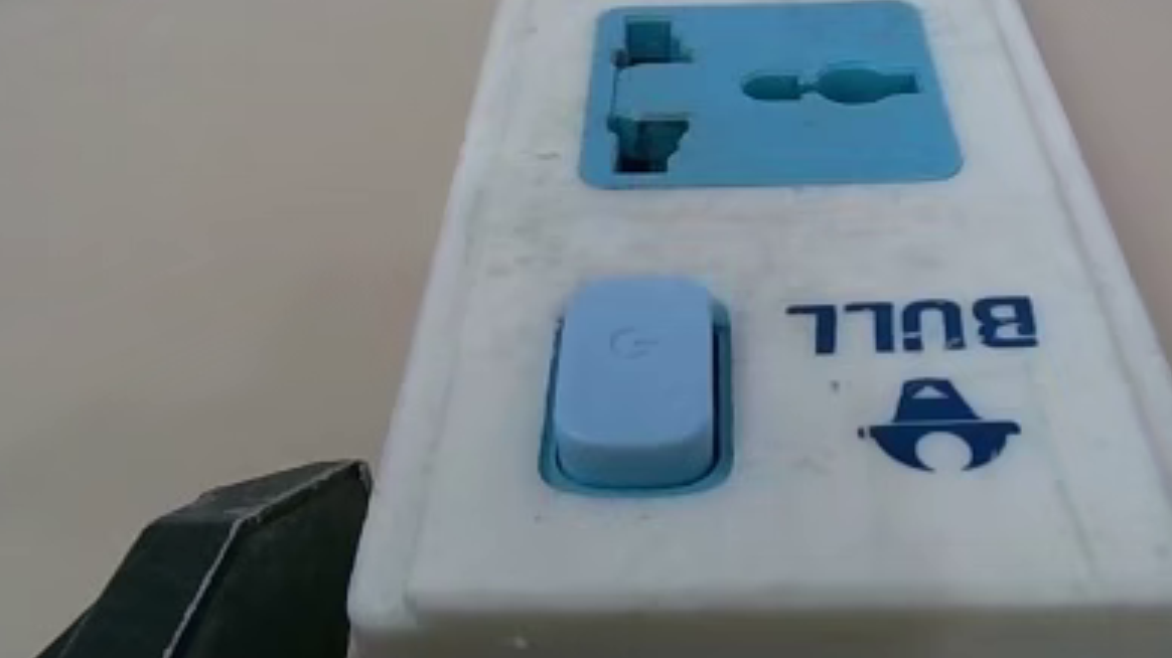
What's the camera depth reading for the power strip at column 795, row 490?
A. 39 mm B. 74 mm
B.
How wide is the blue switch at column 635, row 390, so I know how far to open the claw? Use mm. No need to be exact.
10 mm
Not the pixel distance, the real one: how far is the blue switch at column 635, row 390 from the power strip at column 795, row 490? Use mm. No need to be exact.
12 mm
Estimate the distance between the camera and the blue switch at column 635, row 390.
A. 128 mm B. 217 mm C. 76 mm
C.
